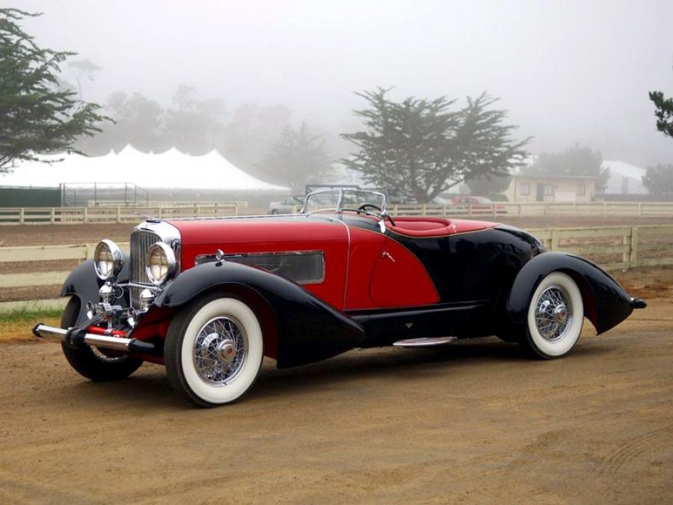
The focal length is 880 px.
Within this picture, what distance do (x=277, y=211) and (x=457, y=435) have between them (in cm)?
3787

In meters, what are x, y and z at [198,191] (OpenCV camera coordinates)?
(-9.46, -4.20, 60.31)

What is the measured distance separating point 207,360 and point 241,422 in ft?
1.84

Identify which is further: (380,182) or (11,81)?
(380,182)

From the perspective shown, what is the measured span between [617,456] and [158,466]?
2376mm

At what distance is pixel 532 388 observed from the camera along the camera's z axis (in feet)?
20.6

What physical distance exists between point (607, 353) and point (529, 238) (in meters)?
1.20

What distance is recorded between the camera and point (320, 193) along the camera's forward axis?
7.45 meters

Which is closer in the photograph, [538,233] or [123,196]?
[538,233]

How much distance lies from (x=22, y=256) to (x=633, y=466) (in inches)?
304

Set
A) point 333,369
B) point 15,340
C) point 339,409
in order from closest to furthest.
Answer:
point 339,409 < point 333,369 < point 15,340

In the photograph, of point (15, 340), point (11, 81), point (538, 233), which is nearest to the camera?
point (15, 340)

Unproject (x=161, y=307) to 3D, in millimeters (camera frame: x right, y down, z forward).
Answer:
(-1113, 348, 5605)

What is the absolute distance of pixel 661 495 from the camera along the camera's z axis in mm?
4051

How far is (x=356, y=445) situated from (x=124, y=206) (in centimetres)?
3349

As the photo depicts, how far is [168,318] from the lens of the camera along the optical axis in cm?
580

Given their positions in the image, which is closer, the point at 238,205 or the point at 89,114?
the point at 89,114

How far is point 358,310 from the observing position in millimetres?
6707

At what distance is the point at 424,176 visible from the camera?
5325 cm

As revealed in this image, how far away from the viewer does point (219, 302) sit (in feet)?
18.8

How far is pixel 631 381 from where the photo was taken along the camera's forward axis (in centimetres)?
645

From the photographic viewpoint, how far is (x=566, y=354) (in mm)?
7543

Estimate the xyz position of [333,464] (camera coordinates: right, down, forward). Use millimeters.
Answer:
(-17, 1084, 4508)
